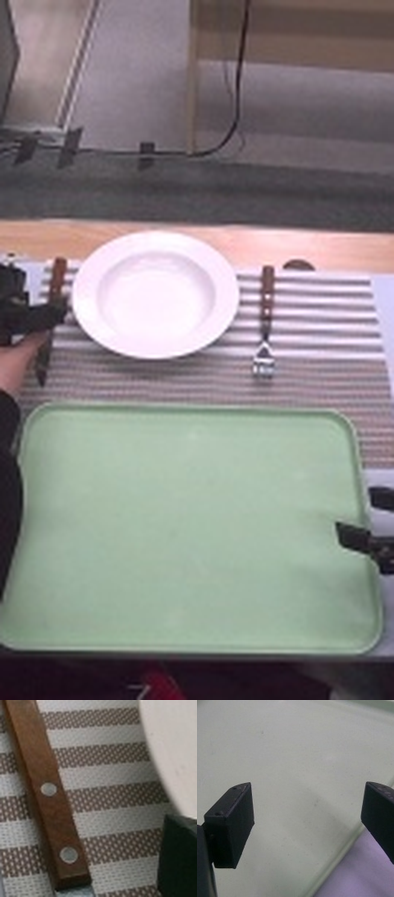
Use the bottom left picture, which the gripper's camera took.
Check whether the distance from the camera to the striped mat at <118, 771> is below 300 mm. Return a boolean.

true

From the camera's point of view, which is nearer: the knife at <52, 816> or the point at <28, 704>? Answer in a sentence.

It's the knife at <52, 816>.

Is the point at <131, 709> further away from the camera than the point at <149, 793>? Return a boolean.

true

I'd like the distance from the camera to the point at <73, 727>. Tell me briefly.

170 mm from the camera.

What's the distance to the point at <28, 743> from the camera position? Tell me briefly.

Approximately 145 mm.

